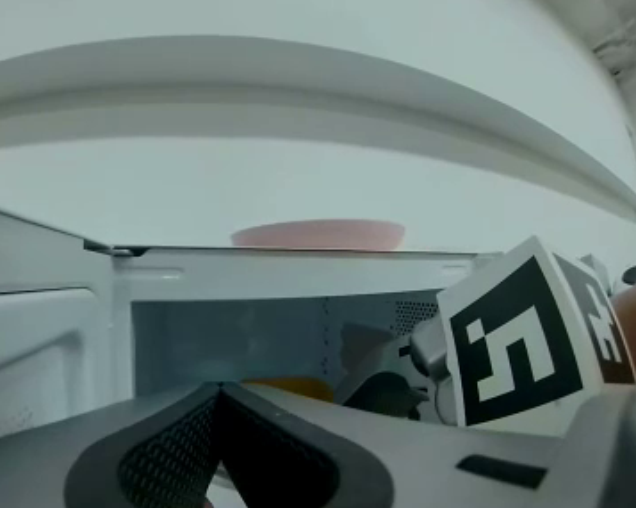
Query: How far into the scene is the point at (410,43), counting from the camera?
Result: 64.2 centimetres
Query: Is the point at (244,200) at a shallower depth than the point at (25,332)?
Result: no
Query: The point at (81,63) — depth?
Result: 36.1 centimetres
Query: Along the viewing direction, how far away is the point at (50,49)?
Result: 28.7 centimetres
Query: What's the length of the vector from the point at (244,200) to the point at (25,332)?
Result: 57.4 centimetres
